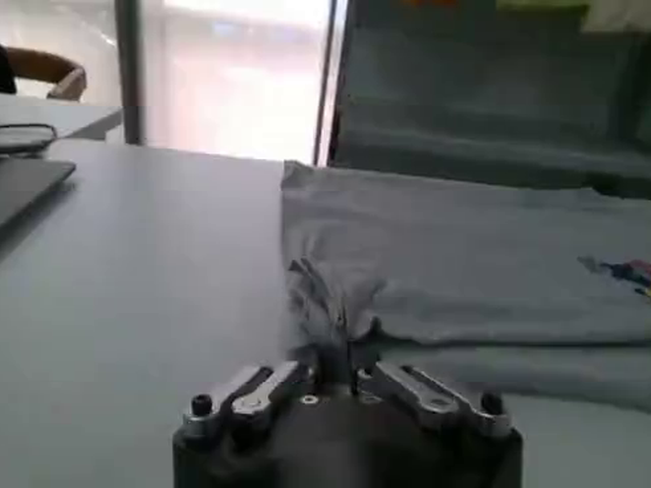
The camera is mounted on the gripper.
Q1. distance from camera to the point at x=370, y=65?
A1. 131 cm

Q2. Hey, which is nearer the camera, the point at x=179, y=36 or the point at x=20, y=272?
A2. The point at x=20, y=272

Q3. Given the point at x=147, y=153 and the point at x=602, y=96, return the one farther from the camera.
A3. The point at x=602, y=96

